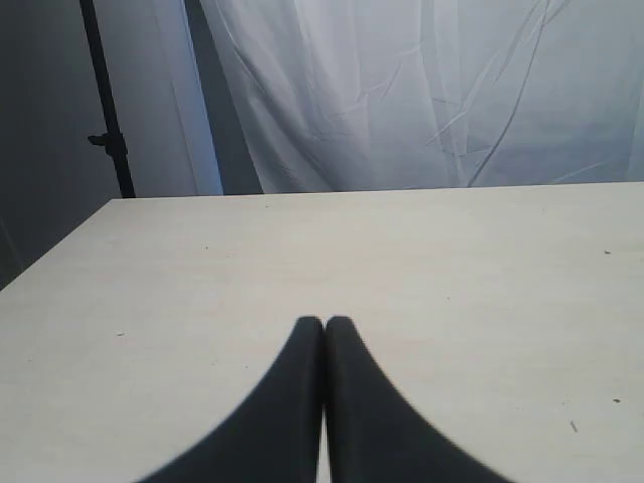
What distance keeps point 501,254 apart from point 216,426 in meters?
0.33

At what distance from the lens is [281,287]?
0.50 metres

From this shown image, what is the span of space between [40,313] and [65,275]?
72 millimetres

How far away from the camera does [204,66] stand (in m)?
0.93

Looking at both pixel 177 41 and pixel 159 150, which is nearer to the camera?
pixel 177 41

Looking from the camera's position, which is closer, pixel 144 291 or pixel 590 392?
pixel 590 392

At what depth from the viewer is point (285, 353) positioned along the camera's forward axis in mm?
96

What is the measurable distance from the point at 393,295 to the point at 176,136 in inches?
29.51

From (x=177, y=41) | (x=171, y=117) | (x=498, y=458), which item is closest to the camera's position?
(x=498, y=458)

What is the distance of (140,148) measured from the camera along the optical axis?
1097mm

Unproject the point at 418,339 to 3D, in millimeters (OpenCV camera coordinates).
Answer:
(81, 100, 412)

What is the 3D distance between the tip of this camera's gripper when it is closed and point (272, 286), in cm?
39.0

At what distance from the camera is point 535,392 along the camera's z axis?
0.35 meters

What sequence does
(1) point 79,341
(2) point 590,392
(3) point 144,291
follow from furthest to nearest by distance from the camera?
1. (3) point 144,291
2. (1) point 79,341
3. (2) point 590,392

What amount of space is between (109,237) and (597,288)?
554mm

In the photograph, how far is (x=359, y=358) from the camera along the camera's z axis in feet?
0.31

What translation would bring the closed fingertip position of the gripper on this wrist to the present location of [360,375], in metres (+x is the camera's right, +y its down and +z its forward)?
(0.005, -0.004, -0.032)

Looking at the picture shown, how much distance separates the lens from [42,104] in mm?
1047

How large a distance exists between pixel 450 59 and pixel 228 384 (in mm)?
575

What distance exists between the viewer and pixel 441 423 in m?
0.34

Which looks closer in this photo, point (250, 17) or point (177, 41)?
point (250, 17)

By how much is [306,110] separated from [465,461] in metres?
0.81

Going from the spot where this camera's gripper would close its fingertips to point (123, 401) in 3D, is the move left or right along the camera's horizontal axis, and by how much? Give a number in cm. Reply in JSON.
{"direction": "left", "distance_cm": 15.1}

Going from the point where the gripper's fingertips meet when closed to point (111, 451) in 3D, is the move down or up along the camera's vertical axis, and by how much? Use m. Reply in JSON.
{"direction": "down", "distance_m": 0.125}

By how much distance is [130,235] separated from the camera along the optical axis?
25.12 inches

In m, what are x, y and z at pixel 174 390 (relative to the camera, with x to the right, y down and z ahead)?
(-0.112, 0.132, 0.384)

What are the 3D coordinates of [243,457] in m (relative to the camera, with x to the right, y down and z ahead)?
(-0.010, 0.030, 0.064)
